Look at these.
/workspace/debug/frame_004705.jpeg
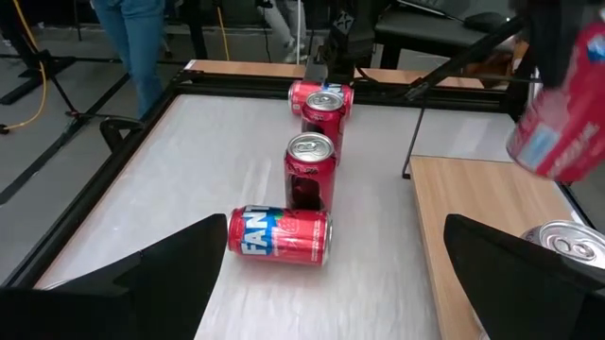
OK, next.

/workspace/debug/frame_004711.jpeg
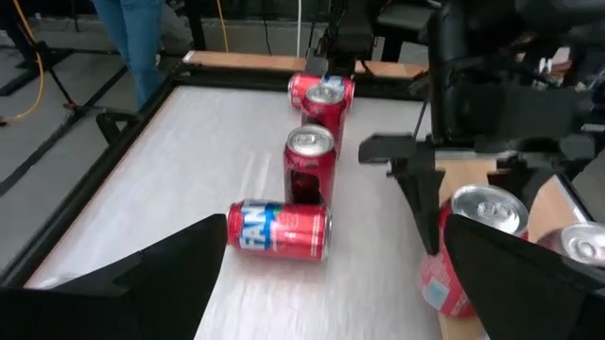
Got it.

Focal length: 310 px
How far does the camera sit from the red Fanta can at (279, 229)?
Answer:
Close to 34.4 cm.
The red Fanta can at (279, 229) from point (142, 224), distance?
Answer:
That's roughly 20.4 cm.
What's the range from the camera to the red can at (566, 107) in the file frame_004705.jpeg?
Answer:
Roughly 22.0 cm from the viewpoint.
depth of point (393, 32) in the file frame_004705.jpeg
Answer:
83.4 cm.
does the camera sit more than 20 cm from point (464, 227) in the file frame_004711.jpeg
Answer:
No.
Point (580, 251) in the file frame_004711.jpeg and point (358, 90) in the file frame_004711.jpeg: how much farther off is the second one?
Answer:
It's 47.9 cm deeper.
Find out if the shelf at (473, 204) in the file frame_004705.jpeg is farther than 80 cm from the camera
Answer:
No.
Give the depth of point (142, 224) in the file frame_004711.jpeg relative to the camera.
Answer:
The camera is 41.5 cm from point (142, 224) in the file frame_004711.jpeg.
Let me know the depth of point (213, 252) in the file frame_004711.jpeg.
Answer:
Roughly 9.4 cm from the viewpoint.
